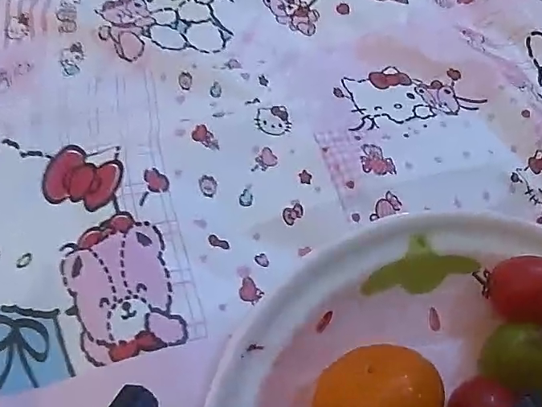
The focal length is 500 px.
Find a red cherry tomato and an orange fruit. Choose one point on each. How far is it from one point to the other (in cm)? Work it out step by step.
Red cherry tomato: at (533, 290), depth ≈ 18.1 cm
Orange fruit: at (377, 403), depth ≈ 15.3 cm
Gap across the image ≈ 7.2 cm
Depth gap = 18.1 − 15.3 = 2.8 cm
Straight-line distance = √(gap across the image² + depth gap²) = √(7.2² + 2.8²) = 7.7 cm
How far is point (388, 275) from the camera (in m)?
0.20
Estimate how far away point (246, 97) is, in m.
0.24
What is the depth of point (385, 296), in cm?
19.5
